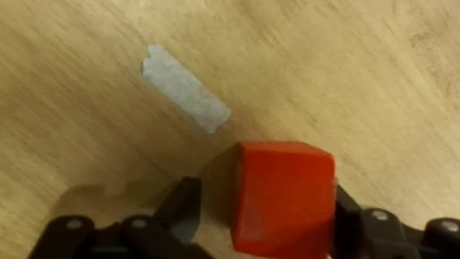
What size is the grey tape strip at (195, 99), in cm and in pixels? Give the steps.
Physical size ≈ 4.0 cm
Opposite edges: (147, 56), (222, 124)
Size in pixels = √((222 - 147)² + (124 - 56)²) = 101 px
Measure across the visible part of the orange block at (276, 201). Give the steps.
Physical size ≈ 3.5 cm
Opposite edges: (235, 199), (334, 206)
Size in pixels = √((334 - 235)² + (206 - 199)²) = 99 px
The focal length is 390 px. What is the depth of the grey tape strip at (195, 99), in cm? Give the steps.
Depth = focal length × physical size / size in pixels = 390 × 4.0 / 101 = 15.4 cm
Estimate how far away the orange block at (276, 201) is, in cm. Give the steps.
Depth = focal length × physical size / size in pixels = 390 × 3.5 / 99 = 13.8 cm
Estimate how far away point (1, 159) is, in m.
0.143
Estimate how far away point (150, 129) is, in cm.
15.3
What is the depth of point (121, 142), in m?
0.152
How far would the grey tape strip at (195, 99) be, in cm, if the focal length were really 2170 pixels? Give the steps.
Depth = focal length × physical size / size in pixels = 2170 × 4.0 / 101 = 85.9 cm
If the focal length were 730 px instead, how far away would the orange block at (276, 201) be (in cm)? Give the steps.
Depth = focal length × physical size / size in pixels = 730 × 3.5 / 99 = 25.8 cm
